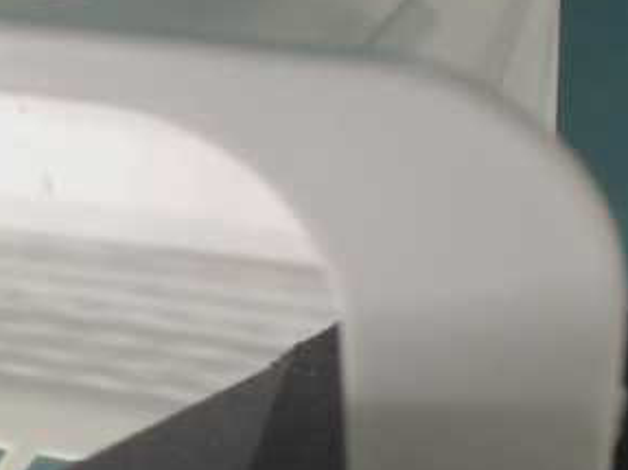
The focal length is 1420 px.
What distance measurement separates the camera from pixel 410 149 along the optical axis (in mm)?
88

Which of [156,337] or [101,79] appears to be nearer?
[101,79]

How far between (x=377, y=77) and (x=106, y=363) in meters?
0.172

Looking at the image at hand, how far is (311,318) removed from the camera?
233mm

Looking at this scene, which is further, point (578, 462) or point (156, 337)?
point (156, 337)

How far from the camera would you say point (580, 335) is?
0.091 meters

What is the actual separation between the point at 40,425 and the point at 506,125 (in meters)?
0.177

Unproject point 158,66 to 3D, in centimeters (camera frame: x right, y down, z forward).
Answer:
(-0.9, -1.0, 8.9)

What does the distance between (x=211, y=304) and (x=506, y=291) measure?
0.152m

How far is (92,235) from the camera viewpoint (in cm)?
24.0

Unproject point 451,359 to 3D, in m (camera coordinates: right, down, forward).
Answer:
(0.009, 0.008, 0.094)

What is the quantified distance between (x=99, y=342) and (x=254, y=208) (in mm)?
41

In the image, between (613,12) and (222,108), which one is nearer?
(222,108)

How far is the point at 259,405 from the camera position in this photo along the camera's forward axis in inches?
4.50

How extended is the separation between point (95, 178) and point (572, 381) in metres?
0.153

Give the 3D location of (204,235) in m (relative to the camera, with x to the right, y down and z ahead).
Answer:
(-0.018, 0.000, 0.234)

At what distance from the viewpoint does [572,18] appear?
22.2 cm

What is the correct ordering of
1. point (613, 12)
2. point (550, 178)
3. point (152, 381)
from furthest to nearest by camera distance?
point (152, 381), point (613, 12), point (550, 178)

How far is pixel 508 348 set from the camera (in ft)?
0.303

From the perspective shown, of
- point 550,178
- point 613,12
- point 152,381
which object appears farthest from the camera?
point 152,381

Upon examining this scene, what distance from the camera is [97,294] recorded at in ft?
0.805

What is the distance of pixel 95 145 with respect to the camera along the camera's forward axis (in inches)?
9.12
